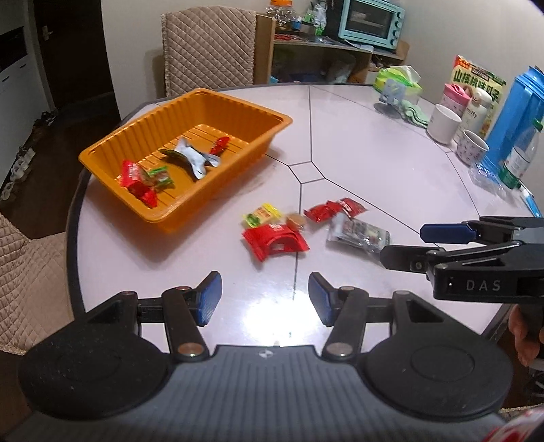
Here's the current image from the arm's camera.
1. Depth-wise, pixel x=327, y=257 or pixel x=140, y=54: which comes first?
pixel x=327, y=257
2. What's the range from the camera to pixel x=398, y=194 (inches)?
15.4
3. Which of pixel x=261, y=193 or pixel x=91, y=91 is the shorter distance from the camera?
pixel x=261, y=193
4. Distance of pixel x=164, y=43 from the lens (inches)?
34.7
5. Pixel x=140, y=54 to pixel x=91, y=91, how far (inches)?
69.6
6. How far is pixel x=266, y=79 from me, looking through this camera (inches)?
41.3
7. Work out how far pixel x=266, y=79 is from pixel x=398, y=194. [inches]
35.9
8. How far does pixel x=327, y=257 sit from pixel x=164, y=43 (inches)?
44.9
